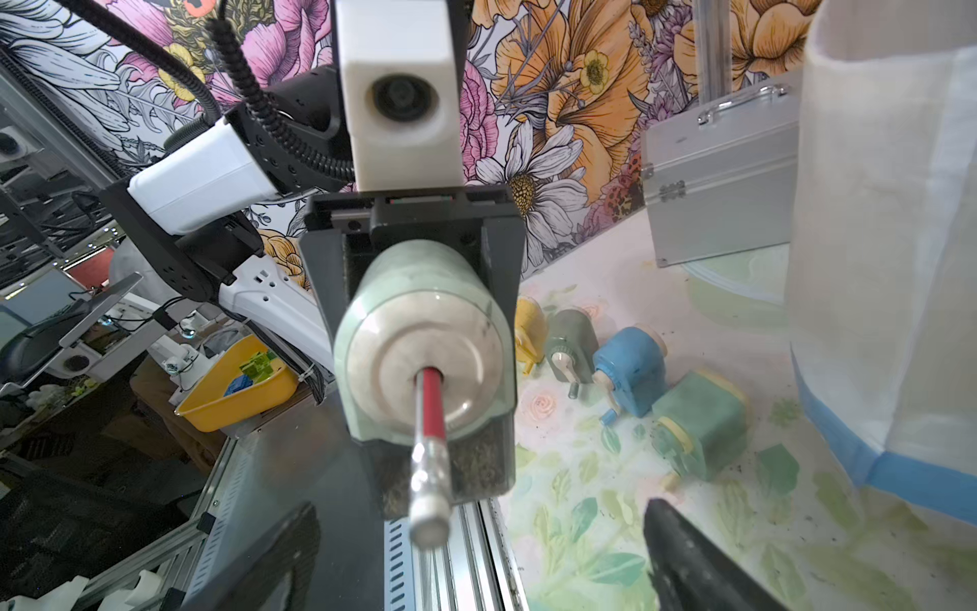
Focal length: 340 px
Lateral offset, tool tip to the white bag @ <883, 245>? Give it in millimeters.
188 mm right
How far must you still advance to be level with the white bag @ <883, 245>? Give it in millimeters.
97 mm
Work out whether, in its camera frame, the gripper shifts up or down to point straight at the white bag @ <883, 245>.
up
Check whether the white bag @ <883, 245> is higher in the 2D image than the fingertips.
yes
